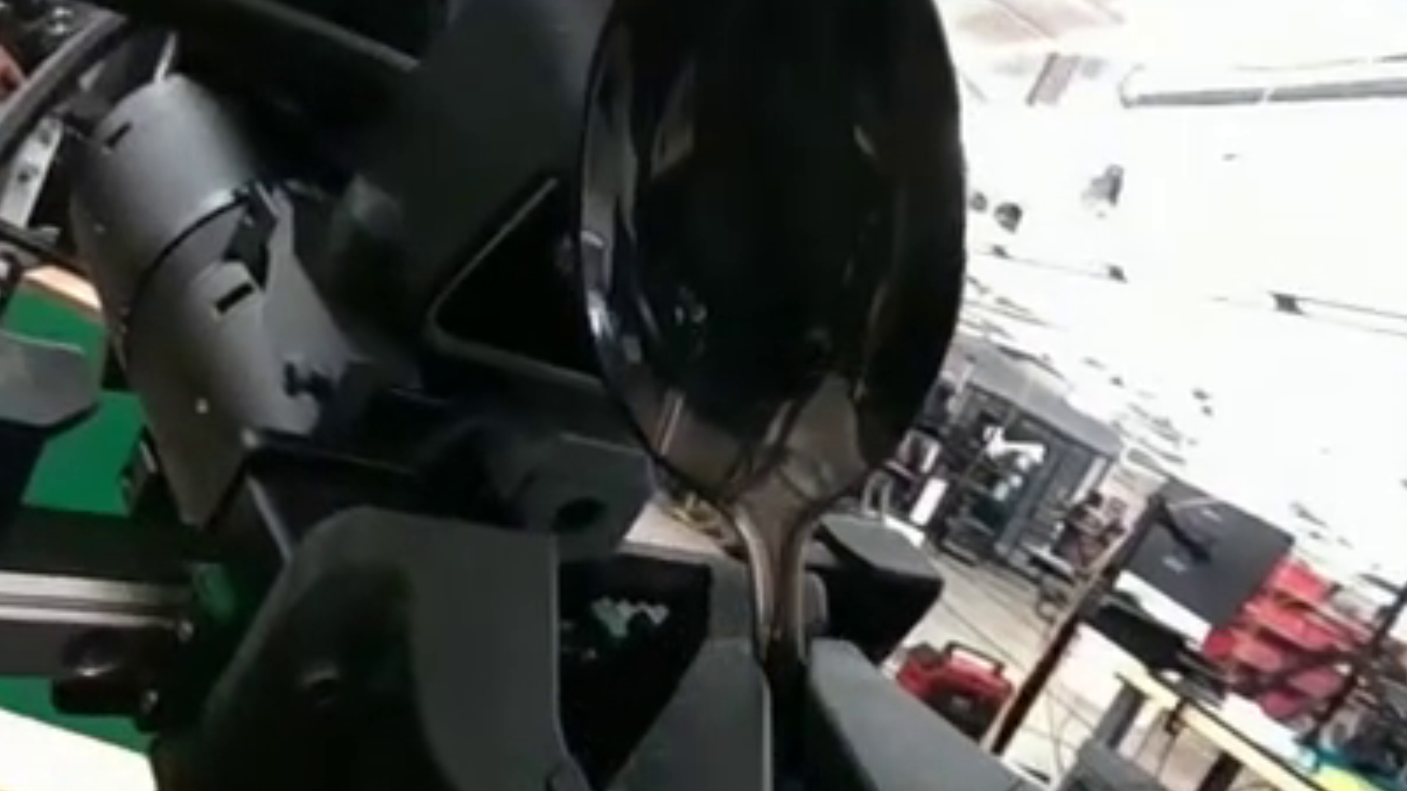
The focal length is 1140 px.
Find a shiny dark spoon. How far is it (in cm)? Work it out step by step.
Location: (761, 190)
Opposite edges: (589, 304), (957, 304)
Apparent span = 957 − 589 = 368 px
Actual span ≈ 3.4 cm
Depth = focal length × actual span / apparent span = 1140 × 3.4 / 368 = 10.5 cm
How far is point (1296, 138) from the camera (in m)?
4.427
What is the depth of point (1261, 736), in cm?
330.2
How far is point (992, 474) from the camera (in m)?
4.790
